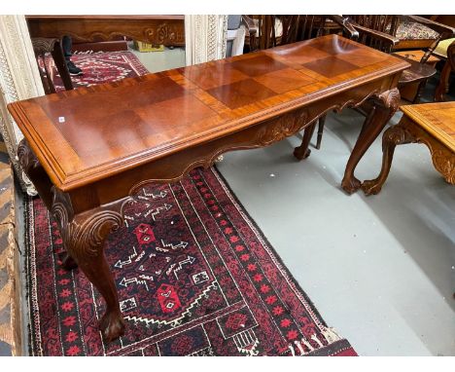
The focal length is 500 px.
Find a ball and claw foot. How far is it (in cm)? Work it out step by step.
Location: (112, 326)
Edge pixels: (108, 342), (115, 313)
Span in pixels = sqrt((115 - 108)^2 + (342 - 313)^2) = 30 px
True span: about 10.4 cm
Depth = focal length * true span / span in pixels = 500 * 10.4 / 30 = 173.3 cm
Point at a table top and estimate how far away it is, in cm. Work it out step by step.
Location: (187, 105)
Edge pixels: (32, 146), (408, 64)
Span in pixels = sqrt((408 - 32)^2 + (146 - 64)^2) = 385 px
True span: about 126.8 cm
Depth = focal length * true span / span in pixels = 500 * 126.8 / 385 = 164.7 cm
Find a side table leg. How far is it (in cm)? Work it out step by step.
Location: (92, 252)
Edge pixels: (55, 188), (118, 336)
Span in pixels = sqrt((118 - 55)^2 + (336 - 188)^2) = 161 px
True span: about 46.5 cm
Depth = focal length * true span / span in pixels = 500 * 46.5 / 161 = 144.4 cm
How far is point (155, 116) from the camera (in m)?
1.595
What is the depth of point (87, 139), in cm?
147.4
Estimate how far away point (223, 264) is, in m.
2.044
